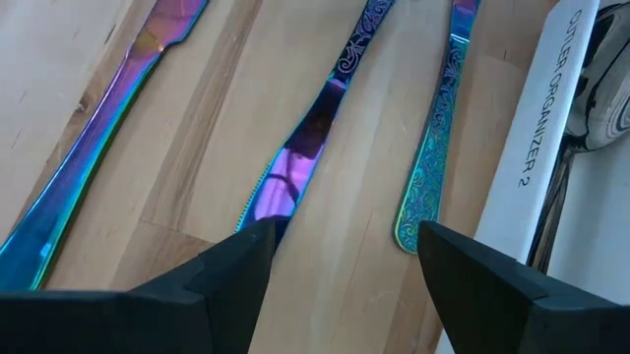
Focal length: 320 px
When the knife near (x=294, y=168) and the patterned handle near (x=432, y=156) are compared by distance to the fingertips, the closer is the knife.
